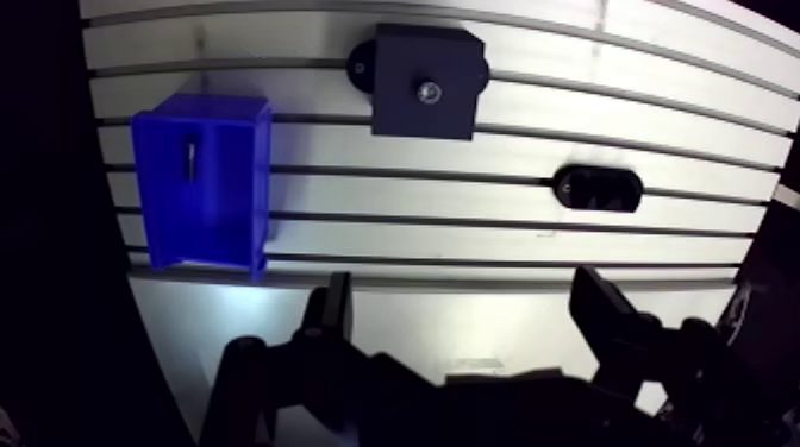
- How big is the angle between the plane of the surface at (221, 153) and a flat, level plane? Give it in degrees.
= 1
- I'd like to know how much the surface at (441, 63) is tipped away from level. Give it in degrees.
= 1
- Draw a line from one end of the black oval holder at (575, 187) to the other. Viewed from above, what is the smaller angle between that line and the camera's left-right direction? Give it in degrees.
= 4
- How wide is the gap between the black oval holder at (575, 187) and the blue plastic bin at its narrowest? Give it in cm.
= 26
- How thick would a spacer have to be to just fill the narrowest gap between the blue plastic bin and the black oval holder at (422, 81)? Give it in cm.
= 7
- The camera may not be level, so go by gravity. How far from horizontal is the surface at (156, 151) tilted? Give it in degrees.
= 85
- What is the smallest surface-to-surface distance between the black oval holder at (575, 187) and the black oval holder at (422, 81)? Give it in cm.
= 13
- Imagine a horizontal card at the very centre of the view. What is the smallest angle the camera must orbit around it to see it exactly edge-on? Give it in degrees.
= 59
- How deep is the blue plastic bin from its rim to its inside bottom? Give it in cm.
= 7
